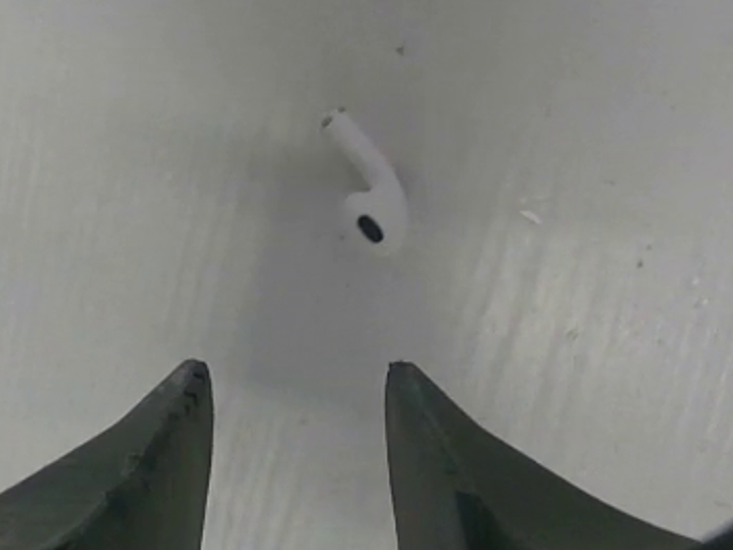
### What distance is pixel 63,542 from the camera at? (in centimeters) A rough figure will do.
7 cm

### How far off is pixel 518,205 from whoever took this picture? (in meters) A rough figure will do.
0.18 m

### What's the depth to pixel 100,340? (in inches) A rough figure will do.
7 in

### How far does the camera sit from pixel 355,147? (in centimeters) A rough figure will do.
17 cm

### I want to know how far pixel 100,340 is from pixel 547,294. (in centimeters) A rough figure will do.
10 cm

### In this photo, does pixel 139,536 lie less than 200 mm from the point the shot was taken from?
yes

